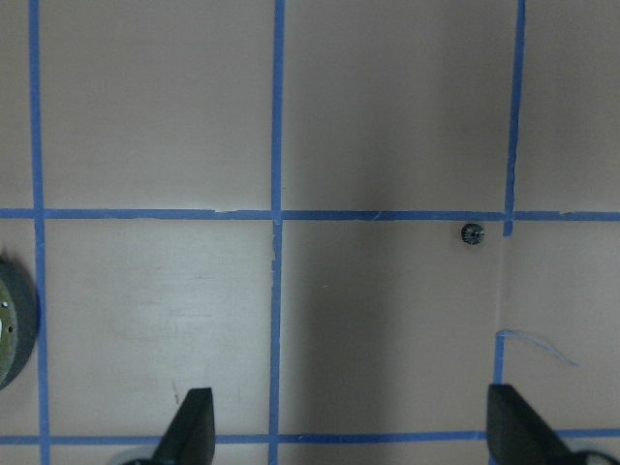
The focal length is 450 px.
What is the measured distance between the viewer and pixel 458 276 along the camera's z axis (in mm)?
475

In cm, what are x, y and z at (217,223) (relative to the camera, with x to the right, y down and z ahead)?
(-9.7, -1.1, 46.1)

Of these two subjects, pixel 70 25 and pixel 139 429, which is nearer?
pixel 70 25

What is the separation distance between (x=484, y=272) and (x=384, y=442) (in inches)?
8.39

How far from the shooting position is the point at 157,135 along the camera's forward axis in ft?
1.48

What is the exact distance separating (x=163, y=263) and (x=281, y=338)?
0.476ft

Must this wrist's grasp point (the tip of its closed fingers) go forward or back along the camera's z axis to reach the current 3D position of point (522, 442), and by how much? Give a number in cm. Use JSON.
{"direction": "back", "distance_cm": 4.1}

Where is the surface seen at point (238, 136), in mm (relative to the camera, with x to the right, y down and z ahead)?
(-74, -99, 454)

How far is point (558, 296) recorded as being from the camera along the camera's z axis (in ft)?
1.58

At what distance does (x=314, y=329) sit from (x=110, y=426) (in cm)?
23.9

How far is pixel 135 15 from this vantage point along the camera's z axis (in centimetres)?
44.0

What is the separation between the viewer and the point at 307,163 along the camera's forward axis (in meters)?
0.46

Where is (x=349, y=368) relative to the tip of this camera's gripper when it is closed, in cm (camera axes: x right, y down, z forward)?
(2.7, 8.6, 31.9)

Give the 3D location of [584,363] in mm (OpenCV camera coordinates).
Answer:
(297, 142, 490)

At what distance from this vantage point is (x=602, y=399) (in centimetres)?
49.4

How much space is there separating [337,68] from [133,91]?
205mm

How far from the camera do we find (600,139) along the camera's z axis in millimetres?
469

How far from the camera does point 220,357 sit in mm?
473

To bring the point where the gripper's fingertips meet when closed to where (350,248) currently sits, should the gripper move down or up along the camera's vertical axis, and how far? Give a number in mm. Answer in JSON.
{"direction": "up", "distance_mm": 43}

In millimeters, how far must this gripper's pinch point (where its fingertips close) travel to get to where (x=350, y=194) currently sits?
320

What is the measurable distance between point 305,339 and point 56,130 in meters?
0.33

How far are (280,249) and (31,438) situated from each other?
33.2cm

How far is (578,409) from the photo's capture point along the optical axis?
49.4cm

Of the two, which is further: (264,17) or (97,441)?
(97,441)

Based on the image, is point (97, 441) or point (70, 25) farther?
point (97, 441)
